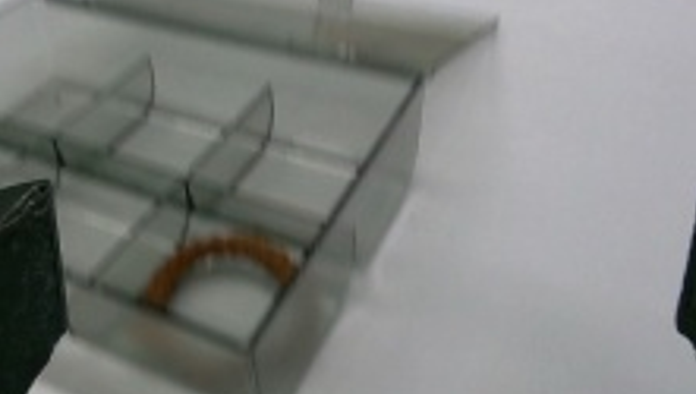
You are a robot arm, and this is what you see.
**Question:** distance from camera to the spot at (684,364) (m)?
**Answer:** 0.20

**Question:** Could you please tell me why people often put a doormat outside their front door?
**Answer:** People use a doormat so that shoes can be wiped clean before going inside.

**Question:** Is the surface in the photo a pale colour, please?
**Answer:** Yes, the surface is pale.

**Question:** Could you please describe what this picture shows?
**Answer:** A see-through, smoky plastic box with dividers sits on a white surface with an orange-brown beaded ring inside, and dark gripper fingers show at the left and right edges.

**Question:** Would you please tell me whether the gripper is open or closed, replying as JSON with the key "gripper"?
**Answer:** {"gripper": "open"}

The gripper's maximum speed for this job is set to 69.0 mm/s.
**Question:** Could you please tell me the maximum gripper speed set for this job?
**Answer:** 69.0 mm/s

